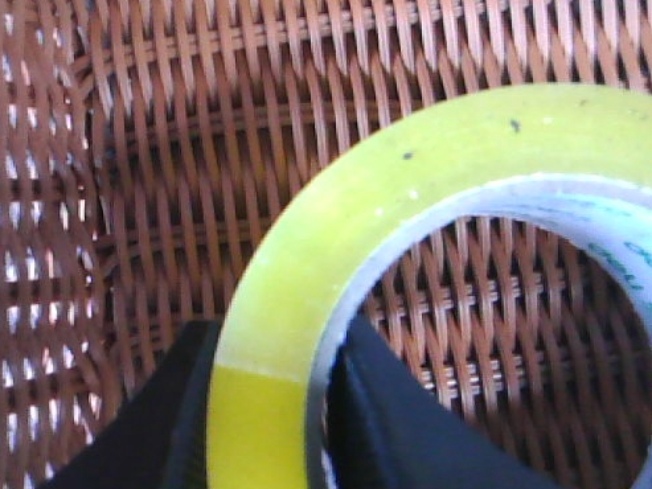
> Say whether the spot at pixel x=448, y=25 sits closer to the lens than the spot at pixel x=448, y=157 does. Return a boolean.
false
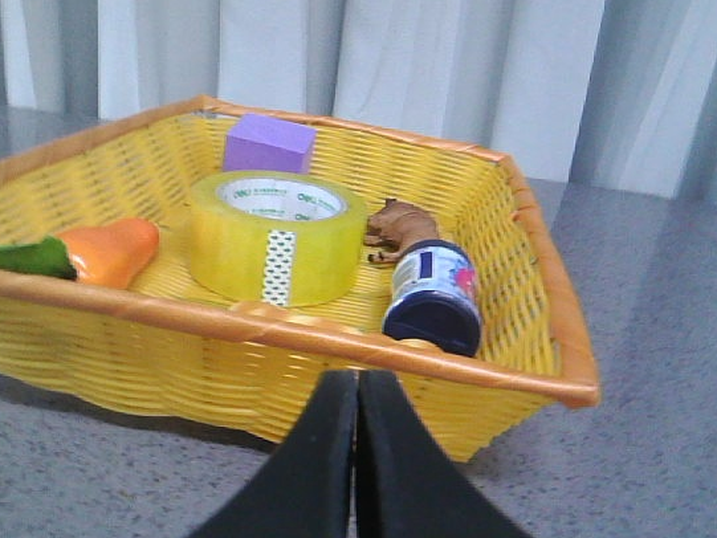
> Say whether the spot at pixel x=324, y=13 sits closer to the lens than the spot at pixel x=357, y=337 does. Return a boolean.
false
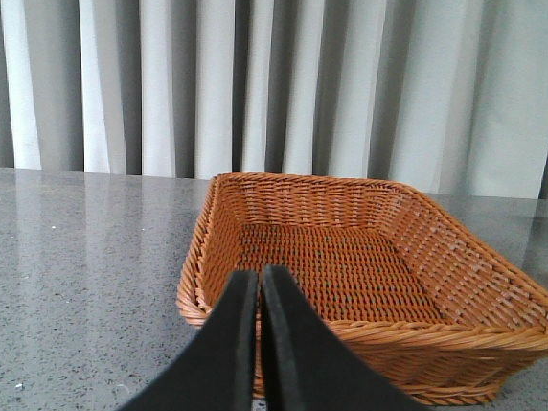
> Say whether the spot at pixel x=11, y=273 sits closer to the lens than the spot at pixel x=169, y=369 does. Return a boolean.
false
